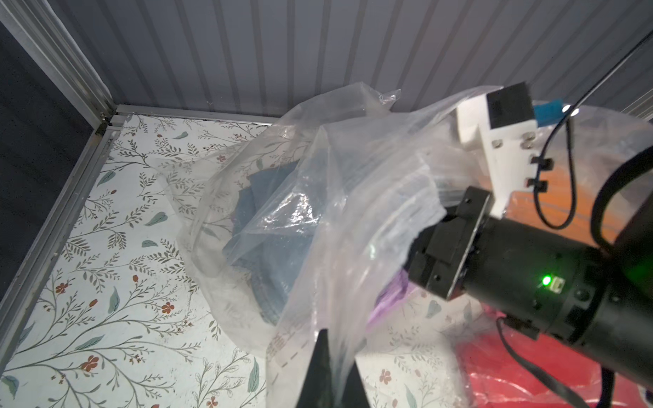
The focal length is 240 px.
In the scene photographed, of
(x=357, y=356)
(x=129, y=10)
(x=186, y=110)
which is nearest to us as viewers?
(x=357, y=356)

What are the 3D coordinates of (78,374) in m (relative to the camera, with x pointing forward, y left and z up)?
(0.284, 0.294, -0.189)

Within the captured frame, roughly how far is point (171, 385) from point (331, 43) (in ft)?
1.75

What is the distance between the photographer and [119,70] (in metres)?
0.45

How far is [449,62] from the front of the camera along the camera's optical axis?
18.08 inches

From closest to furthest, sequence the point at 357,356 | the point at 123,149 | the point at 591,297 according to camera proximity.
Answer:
the point at 591,297, the point at 357,356, the point at 123,149

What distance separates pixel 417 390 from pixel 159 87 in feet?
2.19

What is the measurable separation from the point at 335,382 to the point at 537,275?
0.13m

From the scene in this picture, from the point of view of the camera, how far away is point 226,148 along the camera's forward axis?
0.47 m

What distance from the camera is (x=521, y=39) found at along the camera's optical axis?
0.43 meters

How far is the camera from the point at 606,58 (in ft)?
1.52

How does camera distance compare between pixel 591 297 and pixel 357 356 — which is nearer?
pixel 591 297

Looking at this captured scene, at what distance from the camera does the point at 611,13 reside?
399mm

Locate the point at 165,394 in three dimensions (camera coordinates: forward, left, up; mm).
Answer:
(286, 193, -213)

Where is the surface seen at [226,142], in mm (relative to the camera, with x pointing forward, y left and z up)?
(472, 195, 113)

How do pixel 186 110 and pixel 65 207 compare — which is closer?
pixel 65 207

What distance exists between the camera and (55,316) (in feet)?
1.01

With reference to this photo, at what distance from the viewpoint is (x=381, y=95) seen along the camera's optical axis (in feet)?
1.67

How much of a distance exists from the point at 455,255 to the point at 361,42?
414 millimetres

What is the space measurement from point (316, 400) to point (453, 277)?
0.11 metres

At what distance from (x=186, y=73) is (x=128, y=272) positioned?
0.35 m

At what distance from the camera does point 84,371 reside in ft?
0.94

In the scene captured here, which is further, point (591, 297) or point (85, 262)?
point (85, 262)
